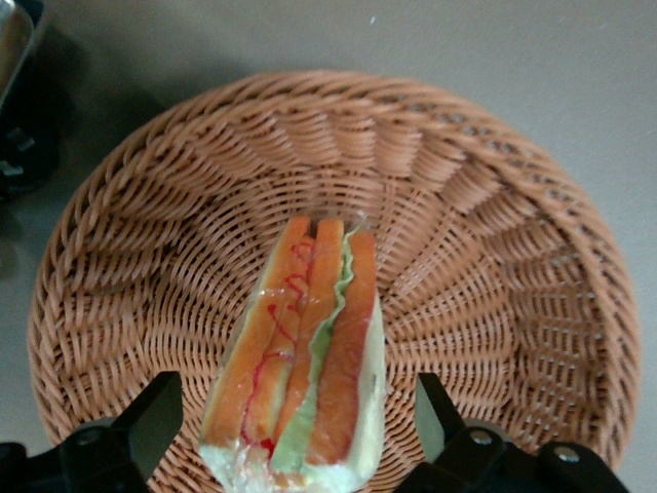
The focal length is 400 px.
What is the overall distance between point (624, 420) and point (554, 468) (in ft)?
0.42

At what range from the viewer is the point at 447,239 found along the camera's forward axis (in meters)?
0.21

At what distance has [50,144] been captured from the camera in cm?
21.4

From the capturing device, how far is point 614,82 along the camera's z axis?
8.09 inches

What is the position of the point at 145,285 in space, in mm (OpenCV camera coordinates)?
(-107, 19, 229)

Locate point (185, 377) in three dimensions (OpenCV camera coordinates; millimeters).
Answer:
(-89, 76, 242)

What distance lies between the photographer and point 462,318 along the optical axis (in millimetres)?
219

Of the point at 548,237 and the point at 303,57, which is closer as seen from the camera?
the point at 548,237

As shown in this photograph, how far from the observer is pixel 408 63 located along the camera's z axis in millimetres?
208

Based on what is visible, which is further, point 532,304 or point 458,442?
point 532,304

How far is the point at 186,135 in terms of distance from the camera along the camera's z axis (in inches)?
6.58

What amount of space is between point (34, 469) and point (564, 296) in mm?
209

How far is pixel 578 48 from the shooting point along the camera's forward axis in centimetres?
20.3

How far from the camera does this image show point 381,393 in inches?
5.68

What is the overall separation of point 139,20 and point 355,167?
0.14 m

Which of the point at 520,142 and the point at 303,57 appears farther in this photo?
the point at 303,57
